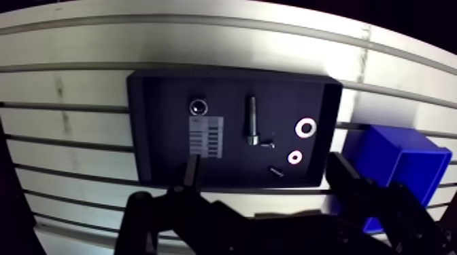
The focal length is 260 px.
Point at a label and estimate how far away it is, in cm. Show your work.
Pixel: (206, 135)
Edges: (189, 136), (222, 136)
Size in pixels = 222 - 189 = 33 px
True size ≈ 3.6 cm
Distance = focal length · true size / size in pixels = 260 · 3.6 / 33 = 28.4 cm
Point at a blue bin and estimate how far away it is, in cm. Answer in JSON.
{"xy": [401, 166], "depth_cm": 30.5}
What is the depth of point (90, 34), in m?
0.239
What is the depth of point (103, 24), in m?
0.236
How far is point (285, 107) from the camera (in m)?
0.270
